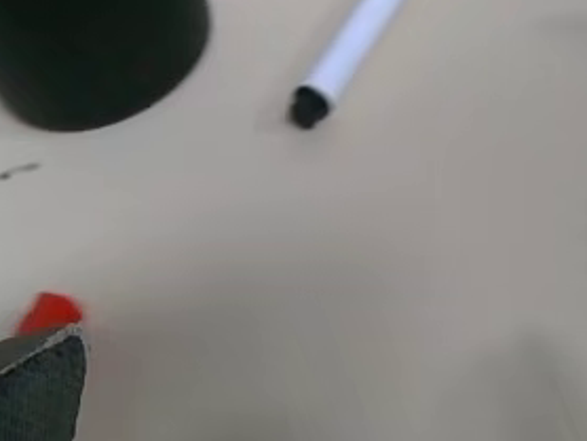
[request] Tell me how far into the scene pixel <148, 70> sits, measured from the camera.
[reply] Measured from the camera, pixel <148, 70> is 8 in away.
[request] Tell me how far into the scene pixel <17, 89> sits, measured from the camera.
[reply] Measured from the camera, pixel <17, 89> is 8 in away.
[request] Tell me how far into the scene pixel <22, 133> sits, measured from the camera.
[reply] Measured from the camera, pixel <22, 133> is 8 in away.
